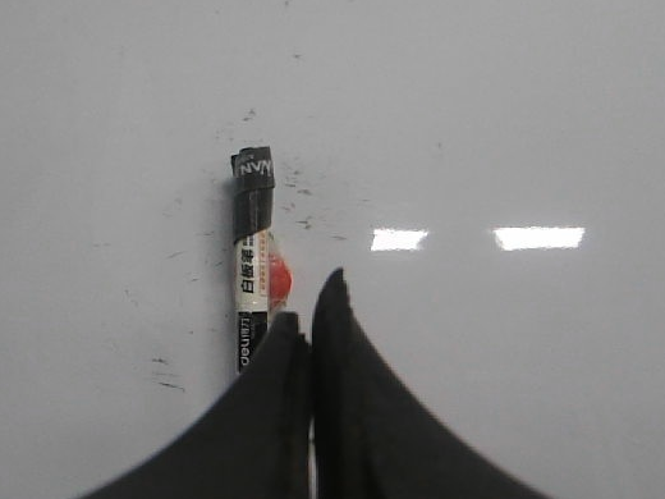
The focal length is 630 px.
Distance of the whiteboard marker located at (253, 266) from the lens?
The camera is 11.7 in from the whiteboard marker located at (253, 266).
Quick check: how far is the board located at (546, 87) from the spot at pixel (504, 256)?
About 3.7 in, straight-line.
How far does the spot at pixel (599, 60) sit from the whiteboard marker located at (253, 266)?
My estimate is 8.4 in.
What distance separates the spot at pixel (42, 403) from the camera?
Its depth is about 12.6 in.
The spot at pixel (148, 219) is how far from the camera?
Approximately 12.7 in.
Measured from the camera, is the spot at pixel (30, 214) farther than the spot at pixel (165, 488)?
Yes
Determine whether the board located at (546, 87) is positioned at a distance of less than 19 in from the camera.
Yes
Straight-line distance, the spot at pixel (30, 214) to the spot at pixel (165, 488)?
I'd say 11.5 in.
